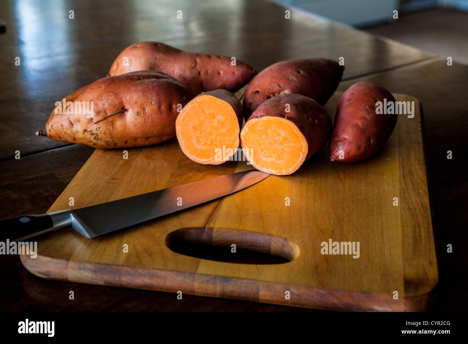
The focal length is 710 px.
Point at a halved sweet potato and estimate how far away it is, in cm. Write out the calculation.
Pixel: (284, 133)
Edges: (246, 157), (324, 109)
Apparent span = sqrt((324 - 246)**2 + (157 - 109)**2) = 92 px
Physical span ~ 8.1 cm
Distance from the camera = focal length * physical span / apparent span = 710 * 8.1 / 92 = 62.5 cm
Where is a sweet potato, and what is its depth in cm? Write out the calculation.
Pixel: (120, 111)
Edges: (37, 132), (190, 97)
Apparent span = sqrt((190 - 37)**2 + (132 - 97)**2) = 157 px
Physical span ~ 14.6 cm
Distance from the camera = focal length * physical span / apparent span = 710 * 14.6 / 157 = 66.0 cm
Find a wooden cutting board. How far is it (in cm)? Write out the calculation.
Pixel: (265, 230)
Edges: (23, 258), (430, 227)
Apparent span = sqrt((430 - 23)**2 + (258 - 227)**2) = 408 px
Physical span ~ 32.4 cm
Distance from the camera = focal length * physical span / apparent span = 710 * 32.4 / 408 = 56.4 cm
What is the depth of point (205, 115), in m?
0.641
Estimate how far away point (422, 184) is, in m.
0.621
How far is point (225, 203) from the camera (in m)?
0.593
